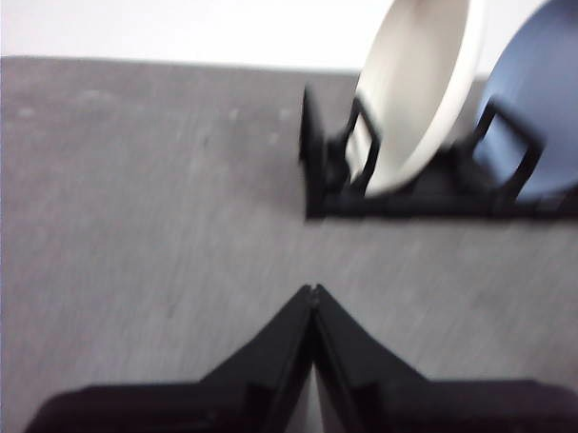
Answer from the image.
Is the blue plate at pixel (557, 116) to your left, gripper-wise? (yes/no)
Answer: no
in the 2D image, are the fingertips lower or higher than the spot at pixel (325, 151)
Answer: The fingertips are lower in the 2D image.
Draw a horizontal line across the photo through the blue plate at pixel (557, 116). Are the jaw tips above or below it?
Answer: In the photo, the jaw tips are below the blue plate at pixel (557, 116).
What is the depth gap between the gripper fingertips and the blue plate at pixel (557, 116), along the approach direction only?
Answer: 32 cm ahead.
